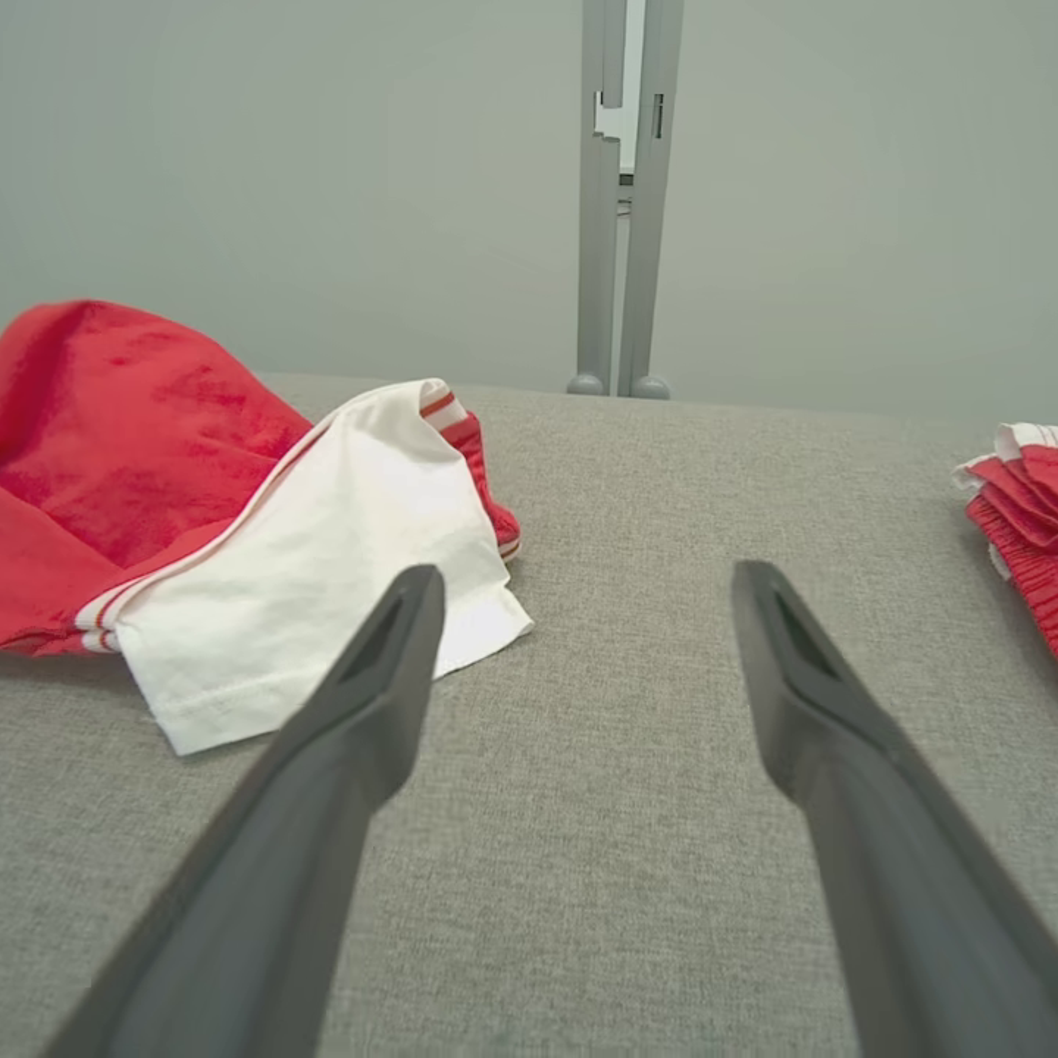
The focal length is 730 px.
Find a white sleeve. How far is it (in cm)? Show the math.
Position in the image: (312, 588)
Opposite edges: (86, 637), (483, 508)
Apparent size = √((483 − 86)² + (637 − 508)²) = 417 px
Physical size ≈ 13.5 cm
Depth = focal length × physical size / apparent size = 730 × 13.5 / 417 = 23.6 cm
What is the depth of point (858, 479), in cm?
37.3
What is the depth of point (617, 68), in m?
0.615
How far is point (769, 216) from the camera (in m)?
0.668
